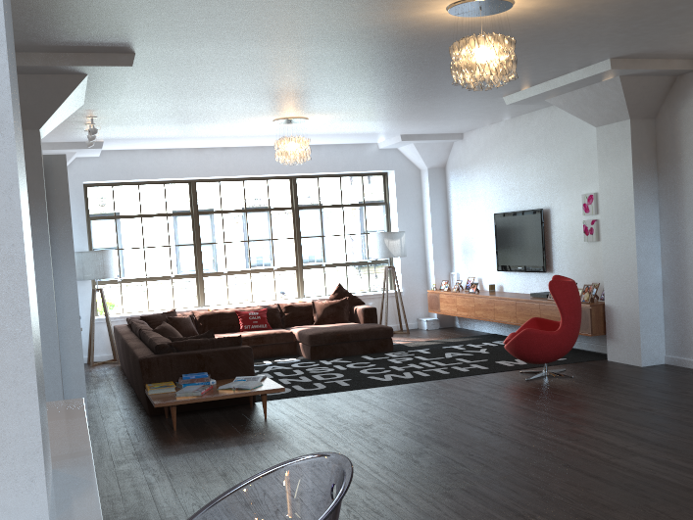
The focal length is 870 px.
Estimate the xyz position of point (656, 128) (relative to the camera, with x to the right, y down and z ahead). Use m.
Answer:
(3.18, -1.35, 8.84)

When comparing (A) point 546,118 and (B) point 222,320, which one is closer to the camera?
(A) point 546,118

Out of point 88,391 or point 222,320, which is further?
point 222,320

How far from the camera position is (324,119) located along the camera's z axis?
424 inches

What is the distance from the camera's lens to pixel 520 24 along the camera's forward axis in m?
6.37

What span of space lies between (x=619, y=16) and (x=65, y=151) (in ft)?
25.5

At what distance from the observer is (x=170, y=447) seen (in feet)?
22.1

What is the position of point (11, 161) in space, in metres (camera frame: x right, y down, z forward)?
(-0.80, -0.24, 2.12)

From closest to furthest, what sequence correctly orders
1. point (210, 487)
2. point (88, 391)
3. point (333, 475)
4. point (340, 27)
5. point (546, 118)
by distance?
point (333, 475) < point (210, 487) < point (340, 27) < point (88, 391) < point (546, 118)

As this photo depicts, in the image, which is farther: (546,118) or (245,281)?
(245,281)

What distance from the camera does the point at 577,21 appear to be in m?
6.34

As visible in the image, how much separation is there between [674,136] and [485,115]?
10.1 feet

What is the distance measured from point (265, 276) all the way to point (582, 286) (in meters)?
5.26

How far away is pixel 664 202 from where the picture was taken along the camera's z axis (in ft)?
28.9

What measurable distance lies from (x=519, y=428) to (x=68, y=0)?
4243 mm

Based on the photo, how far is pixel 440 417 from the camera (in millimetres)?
7079

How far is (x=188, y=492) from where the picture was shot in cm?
543

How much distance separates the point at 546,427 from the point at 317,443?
5.68 feet

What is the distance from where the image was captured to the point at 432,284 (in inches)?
545

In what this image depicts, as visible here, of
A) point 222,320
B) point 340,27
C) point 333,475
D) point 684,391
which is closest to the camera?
point 333,475

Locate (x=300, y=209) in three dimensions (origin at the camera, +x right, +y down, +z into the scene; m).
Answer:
(-0.72, -0.80, 13.74)

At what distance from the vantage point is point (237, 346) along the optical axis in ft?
27.6

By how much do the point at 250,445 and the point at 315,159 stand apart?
7.48 metres
